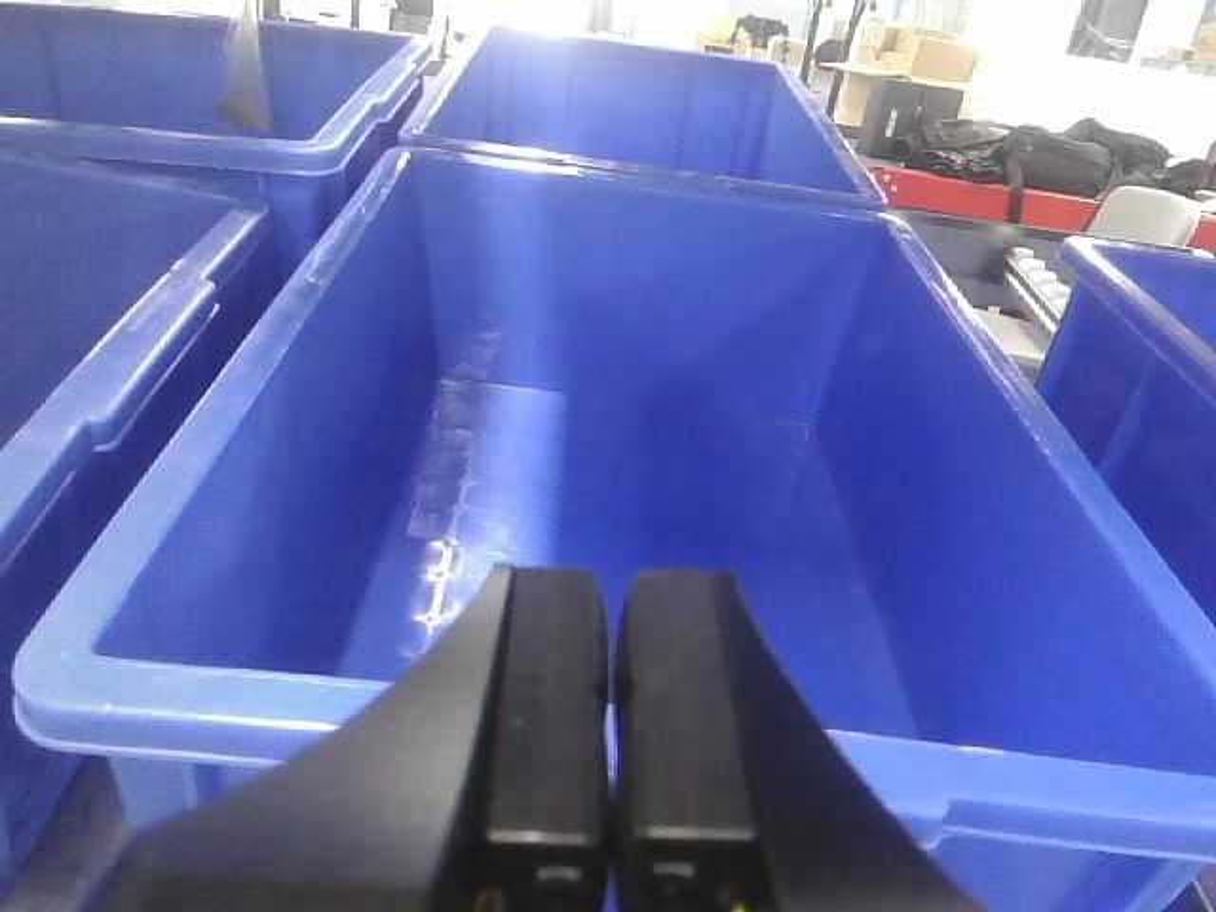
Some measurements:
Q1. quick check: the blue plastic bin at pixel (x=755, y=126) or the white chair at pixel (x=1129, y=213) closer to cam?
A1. The blue plastic bin.

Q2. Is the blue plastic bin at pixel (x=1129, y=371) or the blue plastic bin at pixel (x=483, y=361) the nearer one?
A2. The blue plastic bin at pixel (x=1129, y=371).

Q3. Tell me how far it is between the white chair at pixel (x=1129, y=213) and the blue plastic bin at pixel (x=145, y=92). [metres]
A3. 2.165 metres.

